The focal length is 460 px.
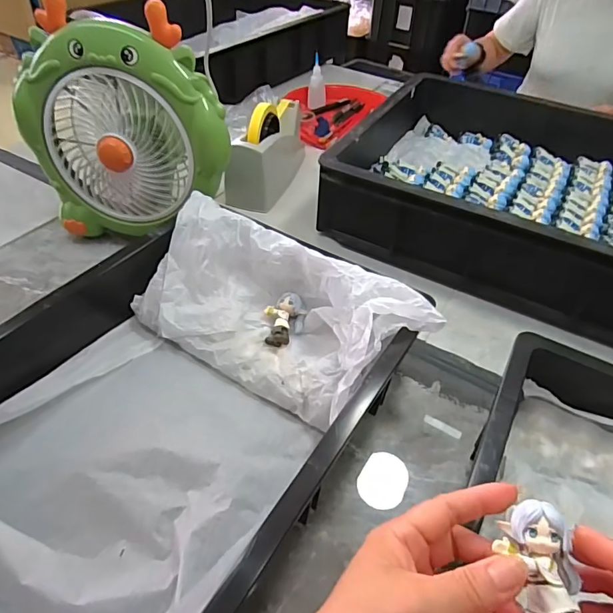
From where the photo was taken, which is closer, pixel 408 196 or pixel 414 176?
pixel 408 196

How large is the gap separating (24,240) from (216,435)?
1.471 ft

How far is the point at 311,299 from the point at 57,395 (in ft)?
0.874

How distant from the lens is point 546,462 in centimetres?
41.3

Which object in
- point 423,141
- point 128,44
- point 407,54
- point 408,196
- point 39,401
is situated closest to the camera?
point 39,401

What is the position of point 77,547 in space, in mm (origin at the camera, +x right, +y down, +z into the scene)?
(-173, 182, 348)

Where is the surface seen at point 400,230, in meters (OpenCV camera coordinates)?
(0.123, -0.099, 0.601)

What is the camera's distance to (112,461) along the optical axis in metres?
0.376

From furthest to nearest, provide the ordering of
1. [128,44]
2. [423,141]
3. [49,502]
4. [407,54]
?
1. [407,54]
2. [423,141]
3. [128,44]
4. [49,502]

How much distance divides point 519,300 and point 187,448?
440mm

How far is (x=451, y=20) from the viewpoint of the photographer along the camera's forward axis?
2.052m

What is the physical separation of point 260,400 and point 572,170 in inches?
24.83

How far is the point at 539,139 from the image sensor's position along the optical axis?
777 mm

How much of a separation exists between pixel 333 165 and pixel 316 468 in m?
0.399

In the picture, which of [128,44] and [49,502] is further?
[128,44]

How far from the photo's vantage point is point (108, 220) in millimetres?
596

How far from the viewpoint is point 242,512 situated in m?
0.350

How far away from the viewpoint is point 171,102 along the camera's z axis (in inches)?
19.50

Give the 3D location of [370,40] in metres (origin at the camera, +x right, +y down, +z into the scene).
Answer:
(0.333, -1.375, 2.382)

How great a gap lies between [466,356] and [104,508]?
1.310 ft

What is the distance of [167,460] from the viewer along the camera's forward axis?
0.376 m

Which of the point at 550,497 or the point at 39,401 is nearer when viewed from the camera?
the point at 550,497

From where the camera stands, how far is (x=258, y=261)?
19.32 inches
